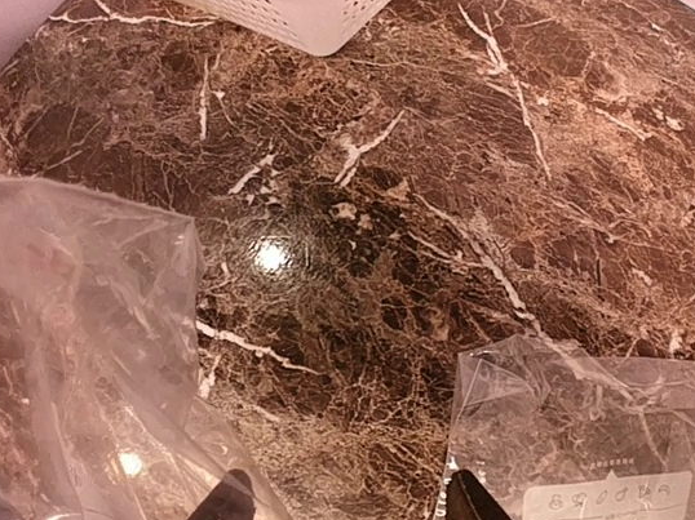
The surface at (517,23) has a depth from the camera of 11.9 in.
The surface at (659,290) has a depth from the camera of 9.0 in.
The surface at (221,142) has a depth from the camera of 11.8 in.
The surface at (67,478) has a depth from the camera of 9.4 in.
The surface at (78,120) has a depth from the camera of 13.2 in.
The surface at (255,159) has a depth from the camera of 11.5 in.
